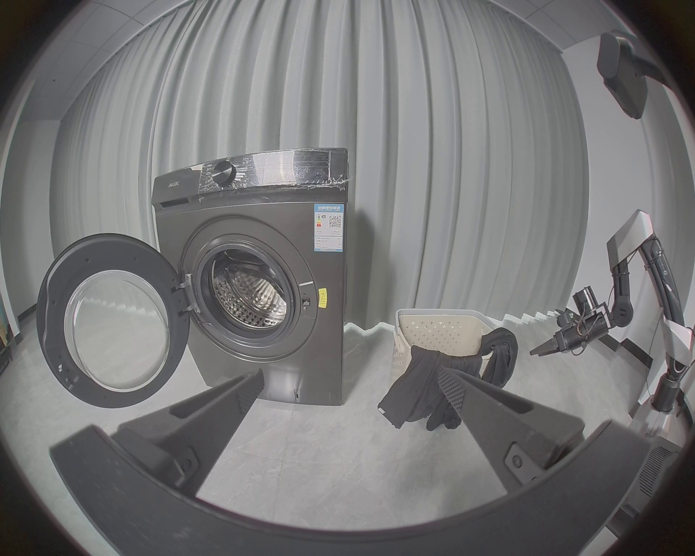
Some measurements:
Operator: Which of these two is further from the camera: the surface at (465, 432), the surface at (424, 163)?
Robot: the surface at (424, 163)
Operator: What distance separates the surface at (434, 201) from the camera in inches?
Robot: ~37.3 in
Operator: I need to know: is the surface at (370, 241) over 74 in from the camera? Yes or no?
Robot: no
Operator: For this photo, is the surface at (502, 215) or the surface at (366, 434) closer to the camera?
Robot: the surface at (366, 434)
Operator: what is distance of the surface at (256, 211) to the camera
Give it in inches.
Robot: ~16.0 in
